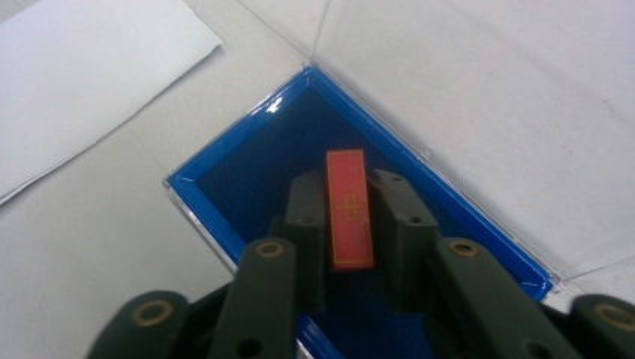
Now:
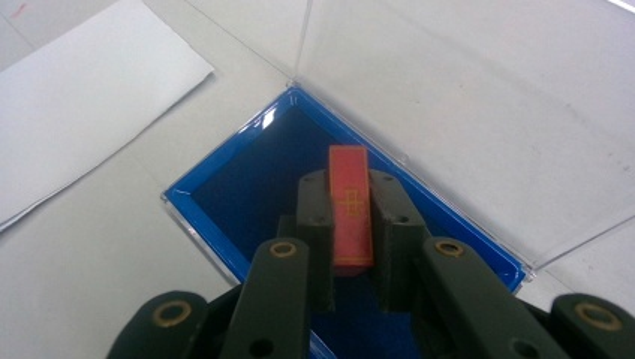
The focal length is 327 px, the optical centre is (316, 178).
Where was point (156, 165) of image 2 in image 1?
[158, 146]
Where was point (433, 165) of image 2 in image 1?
[456, 159]
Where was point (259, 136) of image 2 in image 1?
[272, 120]
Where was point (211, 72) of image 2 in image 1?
[219, 45]
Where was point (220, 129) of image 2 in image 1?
[228, 109]
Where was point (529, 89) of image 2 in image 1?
[564, 80]
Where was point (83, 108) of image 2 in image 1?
[78, 79]
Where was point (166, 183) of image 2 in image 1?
[169, 167]
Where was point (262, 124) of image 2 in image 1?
[275, 108]
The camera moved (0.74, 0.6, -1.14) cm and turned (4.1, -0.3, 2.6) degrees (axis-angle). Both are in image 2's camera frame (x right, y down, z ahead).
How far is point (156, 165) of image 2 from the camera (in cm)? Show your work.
In image 1: (158, 146)
Lens distortion: small
Without the rotation = (158, 146) rotated by (-4.1, 0.3, -2.6) degrees = (160, 177)
Disparity in y = 177 − 165 = 12 px
Pixels from centre = 177 − 178 = -1 px
Depth = (focal length × move down − pixels from centre × move ahead) ÷ disparity = (327 × 0.6 − (-1) × (-1.14)) ÷ 12 = (196.2 − 1.14) ÷ 12 = 195.06 ÷ 12 = 16.3 cm
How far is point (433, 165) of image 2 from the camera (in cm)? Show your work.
In image 1: (456, 159)
Lens distortion: small
Without the rotation = (456, 159) rotated by (-4.1, 0.3, -2.6) degrees = (457, 176)
Disparity in x = 457 − 433 = 24 px
Pixels from centre = 457 − 316 = 141 px
Depth = (focal length × move right − pixels from centre × move ahead) ÷ disparity = (327 × 0.74 − 141 × (-1.14)) ÷ 24 = (241.98 − (-160.74)) ÷ 24 = 402.72 ÷ 24 = 16.8 cm
